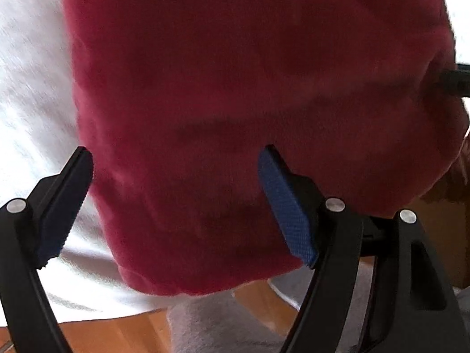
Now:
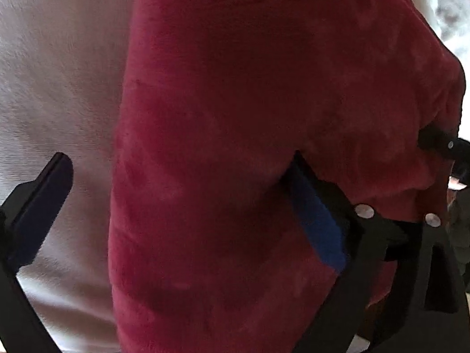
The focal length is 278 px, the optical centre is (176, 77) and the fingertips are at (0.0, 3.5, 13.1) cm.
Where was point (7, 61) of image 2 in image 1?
[25, 70]
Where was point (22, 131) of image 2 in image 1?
[41, 111]
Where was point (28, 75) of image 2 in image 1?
[40, 75]
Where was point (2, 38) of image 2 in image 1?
[21, 59]
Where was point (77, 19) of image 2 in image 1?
[60, 32]
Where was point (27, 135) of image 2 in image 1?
[44, 112]
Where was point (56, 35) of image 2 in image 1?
[51, 46]
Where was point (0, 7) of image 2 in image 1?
[16, 42]
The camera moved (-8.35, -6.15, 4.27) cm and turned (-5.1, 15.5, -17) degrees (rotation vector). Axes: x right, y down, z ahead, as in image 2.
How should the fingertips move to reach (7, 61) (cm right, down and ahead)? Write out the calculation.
Match in image 1: (25, 70)
Lens distortion: too large to triangulate
Depth: about 13.4 cm
Right of the camera: about -9.4 cm
Down from the camera: about -0.9 cm
Offset = (right, down, depth) - fingertips = (-9.4, -0.9, 13.4) - (0.0, 3.5, 13.1) = (-9.4, -4.4, 0.3) cm
Between the fingers? no
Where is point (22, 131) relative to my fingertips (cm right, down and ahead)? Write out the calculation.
Match in image 1: (41, 111)
Lens distortion: too large to triangulate
Depth: about 13.3 cm
Right of the camera: about -8.4 cm
Down from the camera: about 3.0 cm
Offset = (right, down, depth) - fingertips = (-8.4, 3.0, 13.3) - (0.0, 3.5, 13.1) = (-8.4, -0.5, 0.2) cm
Between the fingers? no
